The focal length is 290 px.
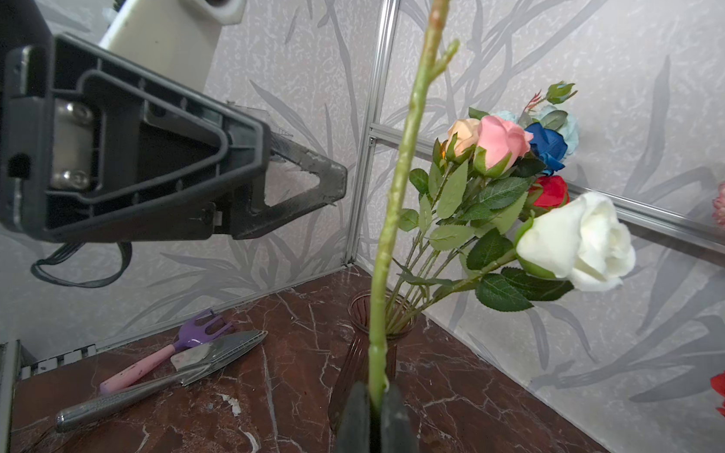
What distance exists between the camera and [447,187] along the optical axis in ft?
1.18

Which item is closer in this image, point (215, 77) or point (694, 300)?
point (694, 300)

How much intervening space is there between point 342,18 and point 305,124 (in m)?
0.24

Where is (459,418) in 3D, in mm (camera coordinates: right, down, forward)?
(174, 322, 514)

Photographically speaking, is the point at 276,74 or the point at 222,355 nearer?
the point at 222,355

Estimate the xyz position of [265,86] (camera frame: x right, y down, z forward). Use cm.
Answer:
(-20.6, -27.9, 63.1)

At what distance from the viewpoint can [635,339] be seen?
1.597 feet

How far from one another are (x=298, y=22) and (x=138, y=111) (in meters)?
0.63

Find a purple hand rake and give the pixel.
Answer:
(191, 334)

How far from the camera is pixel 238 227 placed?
173 mm

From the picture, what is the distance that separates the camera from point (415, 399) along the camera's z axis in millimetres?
533

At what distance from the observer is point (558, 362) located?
0.58 meters

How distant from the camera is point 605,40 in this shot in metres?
0.47

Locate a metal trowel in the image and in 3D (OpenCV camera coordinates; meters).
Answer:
(168, 378), at (-0.312, 0.229, 0.477)

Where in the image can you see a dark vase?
(361, 350)

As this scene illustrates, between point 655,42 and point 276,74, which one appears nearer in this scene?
point 655,42

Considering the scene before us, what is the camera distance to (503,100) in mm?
592

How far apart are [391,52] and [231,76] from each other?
16.17 inches

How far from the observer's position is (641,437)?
493 mm

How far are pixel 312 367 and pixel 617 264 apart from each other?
0.52m
